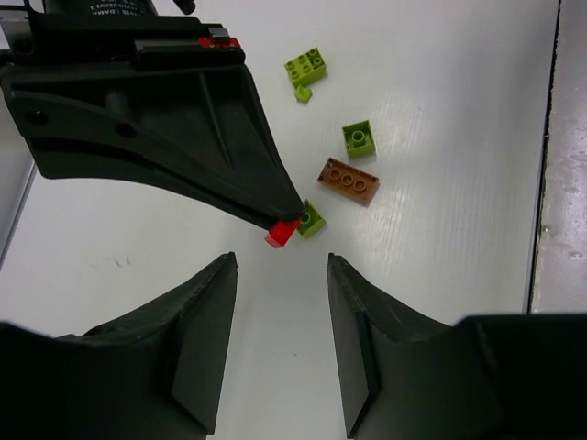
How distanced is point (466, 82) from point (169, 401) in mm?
440

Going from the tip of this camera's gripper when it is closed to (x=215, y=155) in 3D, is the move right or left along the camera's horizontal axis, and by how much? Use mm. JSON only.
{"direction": "left", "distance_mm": 30}

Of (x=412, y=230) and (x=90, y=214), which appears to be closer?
(x=412, y=230)

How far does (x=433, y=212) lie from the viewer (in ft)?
1.255

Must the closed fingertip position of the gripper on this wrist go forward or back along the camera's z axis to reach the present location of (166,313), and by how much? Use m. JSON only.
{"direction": "back", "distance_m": 0.062}

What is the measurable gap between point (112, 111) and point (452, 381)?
0.498 ft

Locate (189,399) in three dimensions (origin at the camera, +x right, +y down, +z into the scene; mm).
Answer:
(-27, 44, 88)

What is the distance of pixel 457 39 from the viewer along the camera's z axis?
0.419 meters

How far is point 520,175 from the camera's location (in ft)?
1.199

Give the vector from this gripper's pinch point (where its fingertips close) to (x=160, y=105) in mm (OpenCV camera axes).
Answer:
(-56, -71, 14)

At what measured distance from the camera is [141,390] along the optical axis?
0.205 feet

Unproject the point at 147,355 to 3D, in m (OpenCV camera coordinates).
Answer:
(-0.027, 0.024, 0.065)

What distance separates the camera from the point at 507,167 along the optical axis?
1.217 feet

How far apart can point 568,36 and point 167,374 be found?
495mm

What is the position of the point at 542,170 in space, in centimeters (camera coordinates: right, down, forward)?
(24.9, -5.1, 36.1)

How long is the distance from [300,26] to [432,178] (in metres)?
0.281

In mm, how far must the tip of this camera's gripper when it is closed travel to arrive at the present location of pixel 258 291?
281

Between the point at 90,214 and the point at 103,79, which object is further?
the point at 90,214

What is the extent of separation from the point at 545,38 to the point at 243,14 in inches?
15.34

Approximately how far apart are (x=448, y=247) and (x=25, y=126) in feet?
1.167

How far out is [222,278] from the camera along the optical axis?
127 mm

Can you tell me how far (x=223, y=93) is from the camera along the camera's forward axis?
177mm

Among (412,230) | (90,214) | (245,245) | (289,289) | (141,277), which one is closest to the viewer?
(412,230)

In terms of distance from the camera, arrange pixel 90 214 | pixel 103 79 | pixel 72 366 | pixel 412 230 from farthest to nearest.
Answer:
pixel 90 214 > pixel 412 230 > pixel 103 79 > pixel 72 366

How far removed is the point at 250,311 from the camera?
16.42 inches

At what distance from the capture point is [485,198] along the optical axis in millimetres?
370

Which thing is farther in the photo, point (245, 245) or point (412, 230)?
point (245, 245)
